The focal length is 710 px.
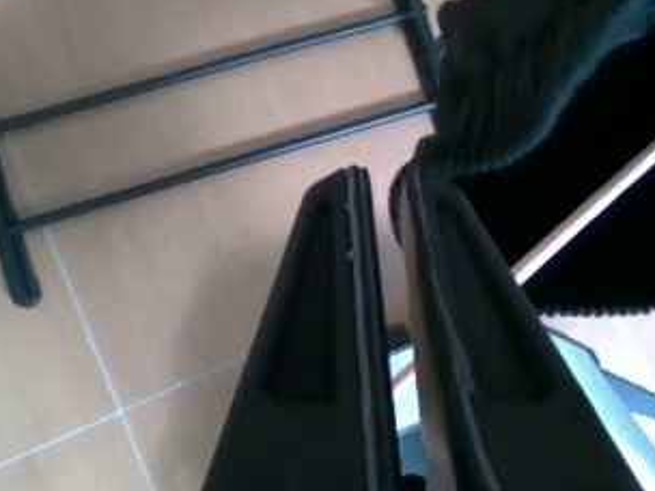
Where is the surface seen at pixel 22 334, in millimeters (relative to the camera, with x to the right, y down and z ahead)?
(-502, 147, 1170)

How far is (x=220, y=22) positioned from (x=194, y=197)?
0.330 metres

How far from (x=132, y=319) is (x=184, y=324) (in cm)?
8.6

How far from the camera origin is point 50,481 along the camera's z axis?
3.697 feet

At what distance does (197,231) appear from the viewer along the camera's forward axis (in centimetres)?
122.6

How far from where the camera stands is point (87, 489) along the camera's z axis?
1128 mm

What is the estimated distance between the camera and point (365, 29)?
1.301 m

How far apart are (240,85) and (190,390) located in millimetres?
544

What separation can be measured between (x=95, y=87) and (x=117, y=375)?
19.90 inches

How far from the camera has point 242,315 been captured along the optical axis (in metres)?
1.207

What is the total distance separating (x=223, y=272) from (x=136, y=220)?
17.3 cm

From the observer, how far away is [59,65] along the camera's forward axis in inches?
48.96

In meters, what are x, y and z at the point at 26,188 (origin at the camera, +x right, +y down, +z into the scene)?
(-0.515, -0.099, 1.211)

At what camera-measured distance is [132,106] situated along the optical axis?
1247 millimetres

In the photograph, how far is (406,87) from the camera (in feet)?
4.270

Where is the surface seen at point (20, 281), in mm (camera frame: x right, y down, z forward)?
(-505, 58, 1167)

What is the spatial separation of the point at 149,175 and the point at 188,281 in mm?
198

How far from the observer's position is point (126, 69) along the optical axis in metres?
1.255
